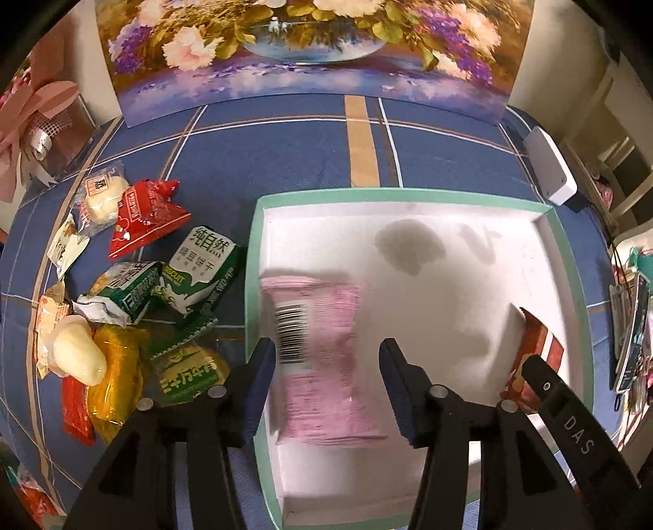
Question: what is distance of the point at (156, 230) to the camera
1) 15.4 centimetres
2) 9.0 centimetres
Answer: 1

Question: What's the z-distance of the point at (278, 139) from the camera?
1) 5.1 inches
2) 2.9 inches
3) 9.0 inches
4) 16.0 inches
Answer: 3

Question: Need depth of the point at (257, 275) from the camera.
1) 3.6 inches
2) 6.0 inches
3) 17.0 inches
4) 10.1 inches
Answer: 2

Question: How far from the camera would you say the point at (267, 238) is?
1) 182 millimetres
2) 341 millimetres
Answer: 1

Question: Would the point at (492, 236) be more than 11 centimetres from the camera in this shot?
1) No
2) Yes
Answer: 2

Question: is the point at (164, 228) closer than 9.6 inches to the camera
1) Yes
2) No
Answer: 1

